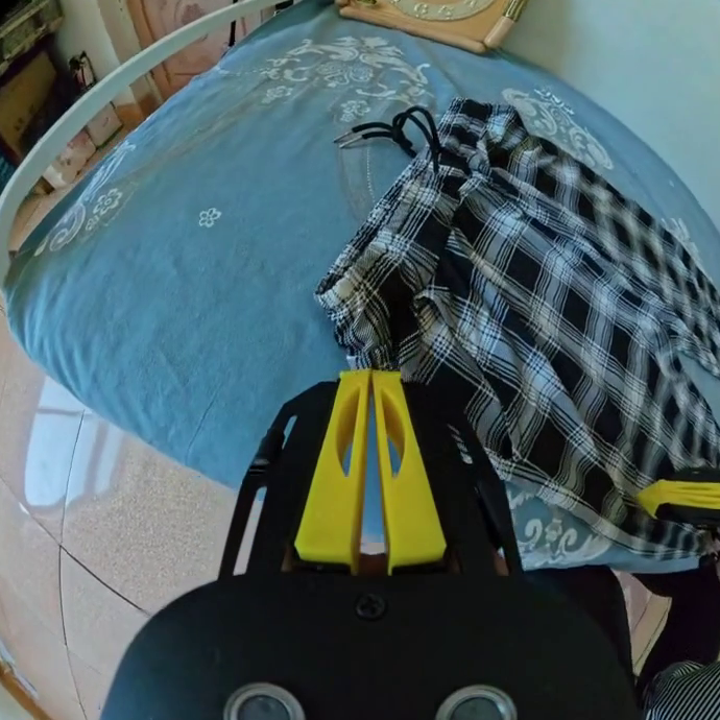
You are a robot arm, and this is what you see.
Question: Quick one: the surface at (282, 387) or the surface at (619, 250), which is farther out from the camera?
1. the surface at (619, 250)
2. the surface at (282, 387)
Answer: 1

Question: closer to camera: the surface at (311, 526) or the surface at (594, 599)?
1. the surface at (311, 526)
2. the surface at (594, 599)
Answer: 1

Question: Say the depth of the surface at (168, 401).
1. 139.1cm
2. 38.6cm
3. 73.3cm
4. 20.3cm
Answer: 4

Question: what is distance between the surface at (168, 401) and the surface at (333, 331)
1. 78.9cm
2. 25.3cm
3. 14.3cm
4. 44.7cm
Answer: 3

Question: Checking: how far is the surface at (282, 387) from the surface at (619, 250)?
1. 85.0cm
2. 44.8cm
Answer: 2

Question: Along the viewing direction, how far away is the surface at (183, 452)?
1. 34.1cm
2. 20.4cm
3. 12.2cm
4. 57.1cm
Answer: 2

